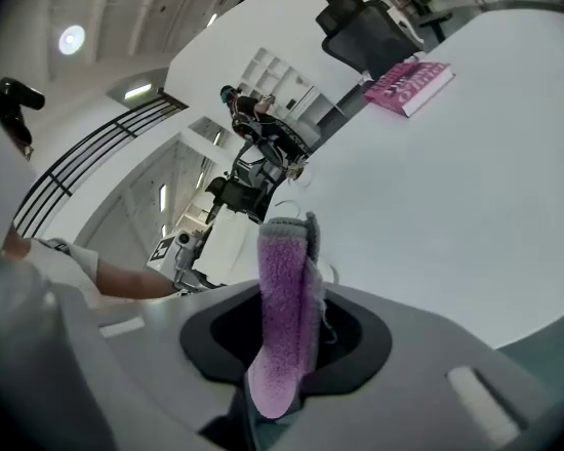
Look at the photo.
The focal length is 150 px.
point (267,119) depth from viewpoint ... 1746 mm
point (246,89) distance from lens ... 2370 mm
deeper of point (423,305) and point (291,88) ... Point (291,88)
measured depth of point (410,86) ... 185 mm
distance from camera to point (402,237) ... 172 mm
